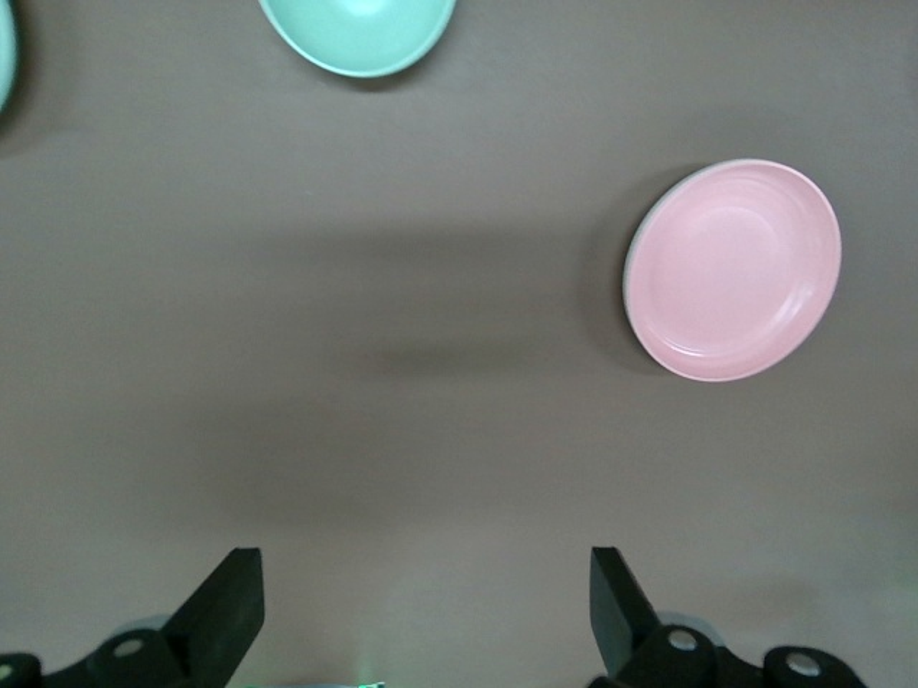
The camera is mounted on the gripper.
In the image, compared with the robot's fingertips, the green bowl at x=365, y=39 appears higher.
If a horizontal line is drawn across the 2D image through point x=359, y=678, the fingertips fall above it.
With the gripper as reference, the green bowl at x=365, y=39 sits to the left.
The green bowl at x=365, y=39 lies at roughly 41 cm from the camera.
